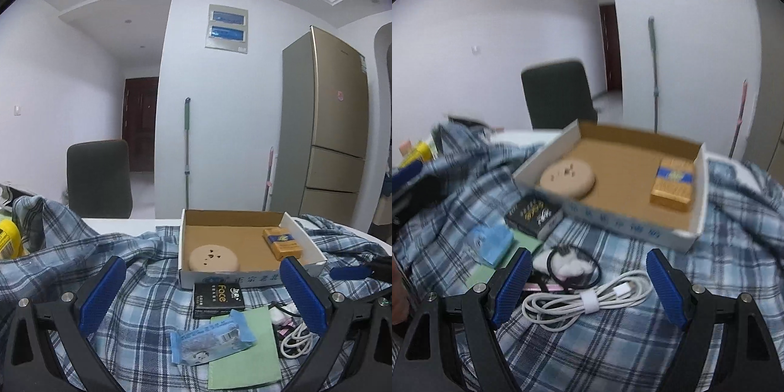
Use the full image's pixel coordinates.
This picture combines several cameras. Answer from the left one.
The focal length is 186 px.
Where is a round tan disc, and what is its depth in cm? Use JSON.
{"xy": [212, 257], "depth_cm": 29.5}
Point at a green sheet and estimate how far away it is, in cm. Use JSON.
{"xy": [245, 349], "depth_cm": 14.0}
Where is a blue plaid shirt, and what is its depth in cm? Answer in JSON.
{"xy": [62, 266], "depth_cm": 16.7}
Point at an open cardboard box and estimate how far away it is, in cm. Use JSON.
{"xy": [312, 250], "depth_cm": 29.7}
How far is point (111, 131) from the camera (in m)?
3.086
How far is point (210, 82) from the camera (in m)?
1.159
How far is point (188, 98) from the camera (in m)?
1.186
